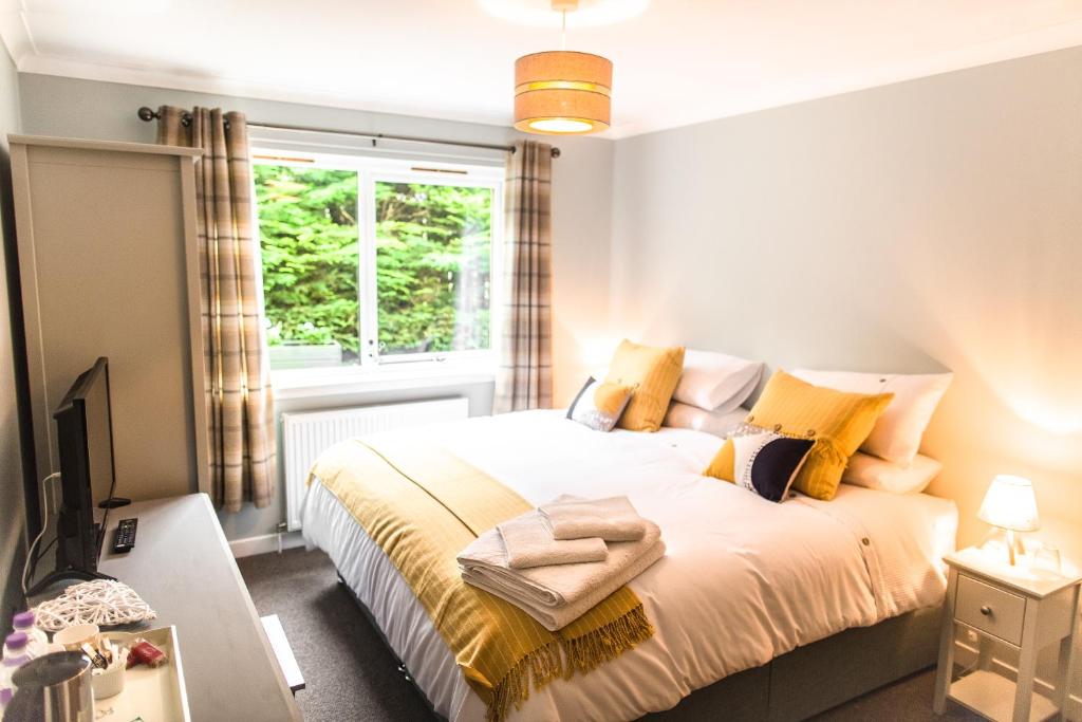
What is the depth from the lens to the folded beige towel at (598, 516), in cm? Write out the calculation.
Opposite edges: (546, 521), (643, 518)
Actual size across the line of sight ~ 28.9 cm
Size in pixels = sqrt((643 - 546)**2 + (521 - 518)**2) = 97 px
Focal length ~ 710 px
Distance from the camera = focal length * actual size / size in pixels = 710 * 28.9 / 97 = 211.5 cm
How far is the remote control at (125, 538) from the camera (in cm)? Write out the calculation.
Opposite edges: (127, 518), (121, 554)
Actual size across the line of sight ~ 10.9 cm
Size in pixels = sqrt((127 - 121)**2 + (554 - 518)**2) = 36 px
Distance from the camera = focal length * actual size / size in pixels = 710 * 10.9 / 36 = 215.0 cm
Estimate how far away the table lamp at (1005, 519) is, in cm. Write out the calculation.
Opposite edges: (1010, 473), (1010, 565)
Actual size across the line of sight ~ 30.5 cm
Size in pixels = 565 - 473 = 92 px
Distance from the camera = focal length * actual size / size in pixels = 710 * 30.5 / 92 = 235.4 cm
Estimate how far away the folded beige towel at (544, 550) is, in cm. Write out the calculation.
Opposite edges: (503, 551), (604, 541)
Actual size across the line of sight ~ 28.3 cm
Size in pixels = sqrt((604 - 503)**2 + (551 - 541)**2) = 101 px
Distance from the camera = focal length * actual size / size in pixels = 710 * 28.3 / 101 = 198.9 cm
